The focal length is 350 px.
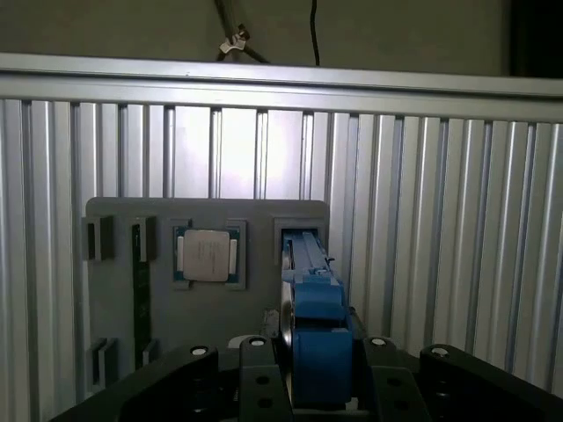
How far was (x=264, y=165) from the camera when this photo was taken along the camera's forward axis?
300 millimetres

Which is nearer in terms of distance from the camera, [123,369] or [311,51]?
[123,369]

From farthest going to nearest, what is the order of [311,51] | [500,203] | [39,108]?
[311,51], [500,203], [39,108]

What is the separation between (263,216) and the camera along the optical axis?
295mm

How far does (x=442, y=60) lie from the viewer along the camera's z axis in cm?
103.3

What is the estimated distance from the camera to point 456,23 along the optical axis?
1.031 meters

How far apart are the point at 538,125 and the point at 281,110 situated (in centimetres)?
22.8

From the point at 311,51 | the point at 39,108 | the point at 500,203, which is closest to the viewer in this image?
the point at 39,108

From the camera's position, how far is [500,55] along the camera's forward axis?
41.07 inches

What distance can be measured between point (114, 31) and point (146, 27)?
91 millimetres

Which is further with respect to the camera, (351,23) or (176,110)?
(351,23)

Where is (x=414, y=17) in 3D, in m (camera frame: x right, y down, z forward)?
(0.394, -0.590, 1.023)

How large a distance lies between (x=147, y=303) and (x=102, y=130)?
152 millimetres

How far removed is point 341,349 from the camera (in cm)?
12.1

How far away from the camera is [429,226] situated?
0.309 meters

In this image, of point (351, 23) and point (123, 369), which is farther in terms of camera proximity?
point (351, 23)

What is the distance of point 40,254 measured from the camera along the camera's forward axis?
0.300 meters

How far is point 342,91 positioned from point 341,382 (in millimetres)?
244

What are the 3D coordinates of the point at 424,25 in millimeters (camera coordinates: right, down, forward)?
(424, -567, 1026)

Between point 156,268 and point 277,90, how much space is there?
0.183 metres

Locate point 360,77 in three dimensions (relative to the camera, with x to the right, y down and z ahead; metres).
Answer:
(0.066, -0.117, 0.294)

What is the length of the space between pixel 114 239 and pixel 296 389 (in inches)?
8.93

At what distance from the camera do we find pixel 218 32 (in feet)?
3.250
